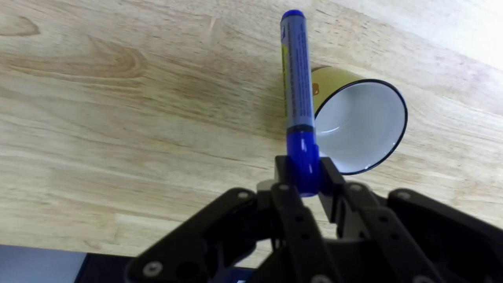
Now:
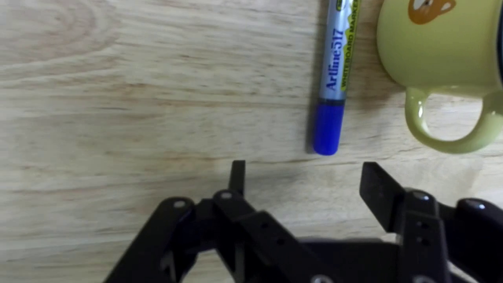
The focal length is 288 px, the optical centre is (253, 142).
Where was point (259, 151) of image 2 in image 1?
[208, 148]
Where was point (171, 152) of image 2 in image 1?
[158, 136]
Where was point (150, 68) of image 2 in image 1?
[157, 91]
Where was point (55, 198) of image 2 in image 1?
[92, 144]
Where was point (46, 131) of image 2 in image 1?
[97, 110]
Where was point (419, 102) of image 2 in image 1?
hidden
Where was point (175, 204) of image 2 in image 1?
on the gripper
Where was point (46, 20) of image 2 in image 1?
[111, 59]
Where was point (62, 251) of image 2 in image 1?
[88, 172]
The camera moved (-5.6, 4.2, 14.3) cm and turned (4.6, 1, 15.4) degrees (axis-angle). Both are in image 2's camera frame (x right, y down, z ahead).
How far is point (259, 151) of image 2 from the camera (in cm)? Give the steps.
Match in image 1: (208, 148)
Lens distortion: small
Without the rotation = (208, 148) rotated by (-4.6, -1, -15.4) degrees = (209, 184)
Disparity in x = 209 - 259 = -50 px
Pixels from centre = 209 - 253 = -44 px
Depth = (focal length * move right - pixels from centre * move ahead) / disparity = (288 * (-5.6) - (-44) * 14.3) / (-50) = (-1612.8 - (-629.2)) / (-50) = -983.6 / (-50) = 19.7 cm
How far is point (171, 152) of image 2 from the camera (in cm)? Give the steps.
Match in image 1: (158, 136)
Lens distortion: small
Without the rotation = (158, 136) rotated by (-4.6, -1, -15.4) degrees = (157, 185)
Disparity in y = 185 - 152 = 33 px
Pixels from centre = 185 - 142 = 43 px
Depth = (focal length * move down - pixels from centre * move ahead) / disparity = (288 * 4.2 - 43 * 14.3) / 33 = (1209.6 - 614.9) / 33 = 594.7 / 33 = 18.0 cm
